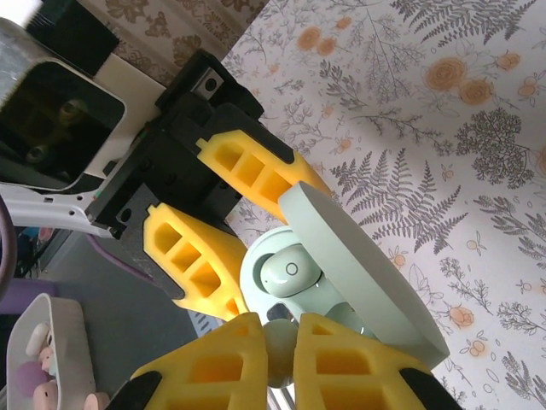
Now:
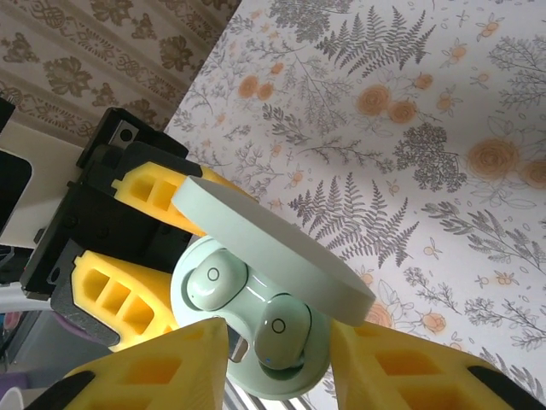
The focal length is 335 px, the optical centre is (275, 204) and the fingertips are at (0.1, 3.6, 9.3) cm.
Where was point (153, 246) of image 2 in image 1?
[210, 198]
